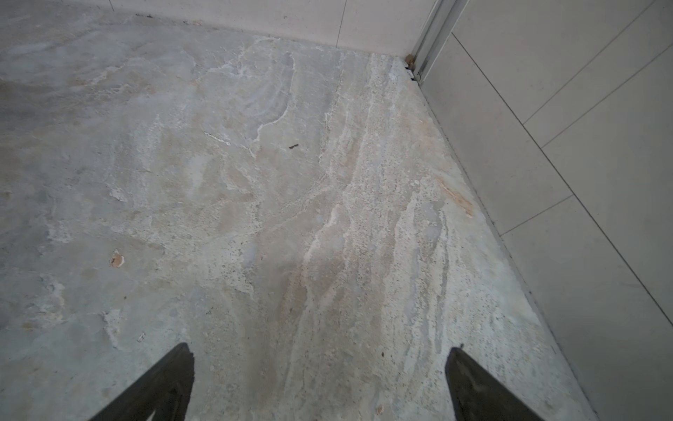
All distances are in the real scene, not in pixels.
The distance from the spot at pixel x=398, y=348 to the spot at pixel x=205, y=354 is 13.4 centimetres.
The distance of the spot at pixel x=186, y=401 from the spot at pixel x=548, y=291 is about 34.7 centimetres.
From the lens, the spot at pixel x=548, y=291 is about 26.2 centimetres away.
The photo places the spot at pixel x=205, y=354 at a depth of 15.0 centimetres.
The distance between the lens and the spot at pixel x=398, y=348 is 17.7 centimetres.
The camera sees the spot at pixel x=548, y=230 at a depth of 26.1 centimetres.
